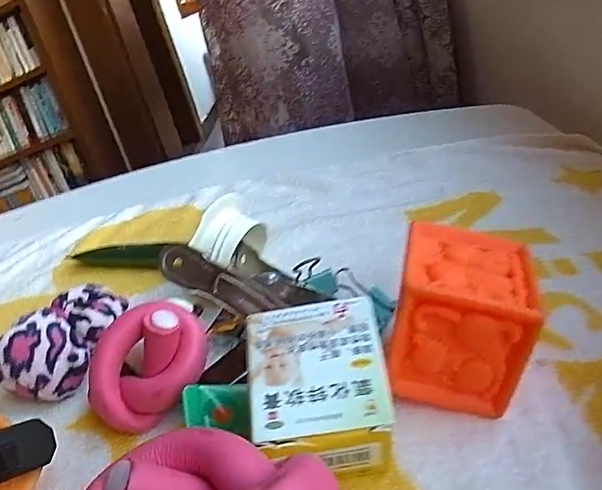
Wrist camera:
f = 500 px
**Report the depth value at the spot at pixel (246,251). Reply in plain English.**
10.4 inches or so.

**Along the viewing direction, how far away is the spot at pixel (262,156)? Reply in plain English.**
20.5 inches, roughly.

**Could you check if the spot at pixel (255,47) is closer to the camera than 20 inches? Reply YES or NO.**
NO

**How far back from the lens is the spot at pixel (219,10)? Reply in plain English.**
Roughly 30.3 inches from the viewpoint.

**Q: distance between the spot at pixel (246,251) and the spot at pixel (437,15)? Reply in plain English.**
Around 29.8 inches.

**Which is nearest the camera out of the spot at pixel (32,378) and the spot at pixel (509,328)? Reply in plain English.**
The spot at pixel (509,328) is the nearer one.

**How far into the scene is the spot at pixel (437,15), counting from the camera? Reply in plain English.**
32.2 inches or so.

